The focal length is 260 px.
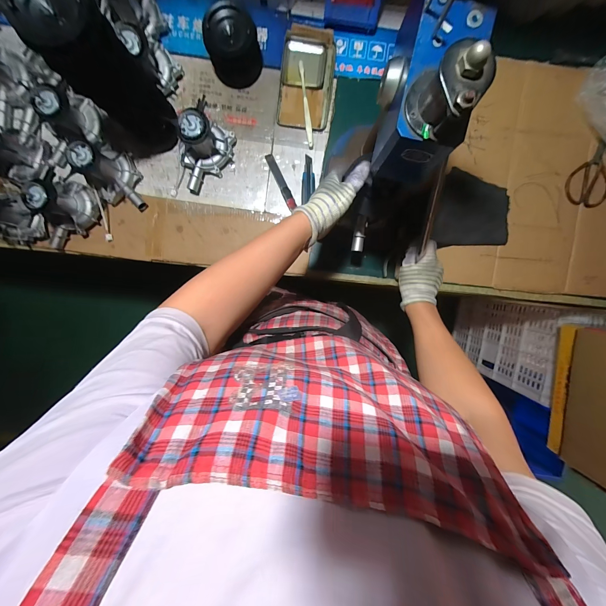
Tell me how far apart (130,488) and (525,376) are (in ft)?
3.880

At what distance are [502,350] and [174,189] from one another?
4.114 ft

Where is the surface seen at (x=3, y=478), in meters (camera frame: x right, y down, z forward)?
(-0.152, 0.089, 0.132)

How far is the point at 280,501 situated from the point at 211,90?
0.780m

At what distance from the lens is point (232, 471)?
13.4 cm

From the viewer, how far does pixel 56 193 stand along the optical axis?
1.727 feet

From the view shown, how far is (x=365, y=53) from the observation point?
59.9 centimetres

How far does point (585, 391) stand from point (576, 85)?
753 millimetres

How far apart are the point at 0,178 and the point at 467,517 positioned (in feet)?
3.261

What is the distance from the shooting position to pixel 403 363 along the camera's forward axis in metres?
0.458

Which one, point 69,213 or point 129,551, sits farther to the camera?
point 69,213

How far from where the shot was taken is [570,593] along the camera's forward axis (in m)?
0.127

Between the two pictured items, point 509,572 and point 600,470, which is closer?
point 509,572

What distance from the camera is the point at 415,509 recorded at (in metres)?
0.137

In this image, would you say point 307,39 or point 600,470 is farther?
point 600,470

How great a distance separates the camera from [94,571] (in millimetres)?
99

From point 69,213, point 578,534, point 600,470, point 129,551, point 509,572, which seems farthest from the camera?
point 600,470

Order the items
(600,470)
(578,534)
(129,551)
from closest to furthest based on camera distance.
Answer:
(129,551) < (578,534) < (600,470)

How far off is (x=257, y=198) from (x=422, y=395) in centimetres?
56.2

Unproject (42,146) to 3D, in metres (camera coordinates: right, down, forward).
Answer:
(-0.583, -0.350, 0.582)

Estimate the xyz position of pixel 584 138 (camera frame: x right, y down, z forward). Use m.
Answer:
(0.669, -0.392, 0.618)

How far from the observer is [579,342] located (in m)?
0.705

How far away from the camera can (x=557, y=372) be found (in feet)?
2.544
